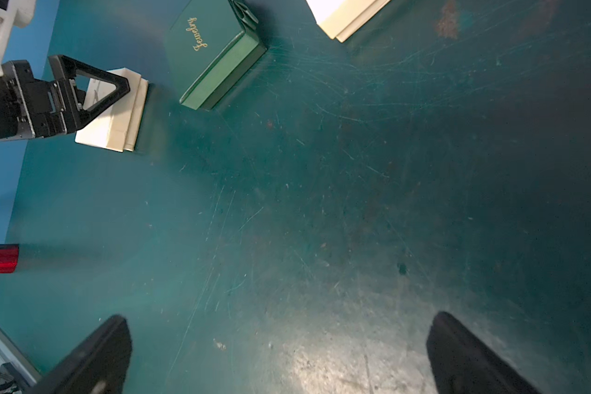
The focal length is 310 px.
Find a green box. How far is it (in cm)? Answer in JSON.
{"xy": [214, 46], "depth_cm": 26.0}
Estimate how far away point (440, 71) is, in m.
0.180
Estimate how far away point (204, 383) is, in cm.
24.1
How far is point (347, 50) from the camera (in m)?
0.221
